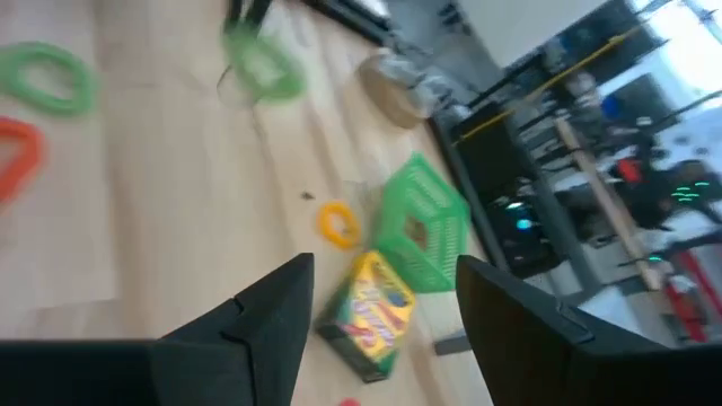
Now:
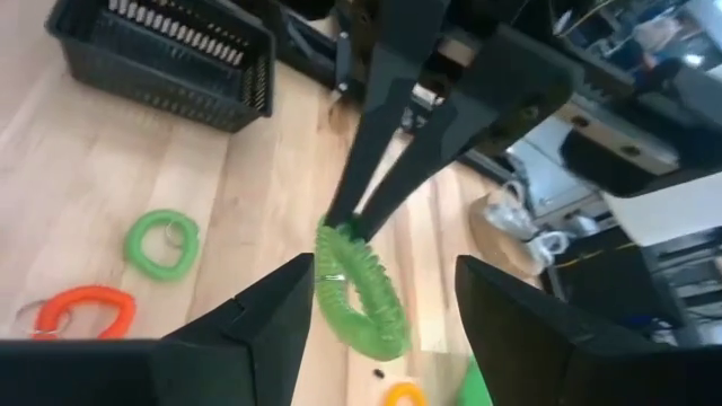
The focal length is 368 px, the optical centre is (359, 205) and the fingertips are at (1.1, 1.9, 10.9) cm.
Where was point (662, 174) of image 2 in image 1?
out of view
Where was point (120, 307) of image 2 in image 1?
[25, 138]
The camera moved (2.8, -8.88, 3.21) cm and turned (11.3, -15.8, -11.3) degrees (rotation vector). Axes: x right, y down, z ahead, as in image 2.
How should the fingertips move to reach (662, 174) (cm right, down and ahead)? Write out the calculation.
Same point in image 1: out of view, so can't triangulate
Depth ≈ 13.0 cm
Right of the camera ≈ 10.9 cm
Down from the camera ≈ -1.1 cm
From the fingertips = (right, down, depth) - fingertips = (10.9, -1.1, 13.0) - (1.1, 1.9, 10.9) = (9.8, -3.0, 2.1) cm
If I closed now, would that point be between the fingertips? no
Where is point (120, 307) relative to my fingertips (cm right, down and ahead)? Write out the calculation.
Same point in image 1: (25, 138)
Lens distortion: small
With the camera's turn undone = (25, 138) rotated by (-11.3, 15.8, 11.3) degrees = (190, 173)
Parallax in y = 173 - 307 = -134 px
Pixels from centre = 173 - 205 = -32 px
Depth = (focal length * move down - pixels from centre * move ahead) / parallax = (368 * (-8.88) - (-32) * 3.21) / (-134) = (-3267.84 - (-102.72)) / (-134) = -3165.12 / (-134) = 23.6 cm
Right of the camera ≈ -15.5 cm
Down from the camera ≈ 6.6 cm
From the fingertips = (right, down, depth) - fingertips = (-15.5, 6.6, 23.6) - (1.1, 1.9, 10.9) = (-16.6, 4.7, 12.7) cm
If I closed now, would that point be between the fingertips? no
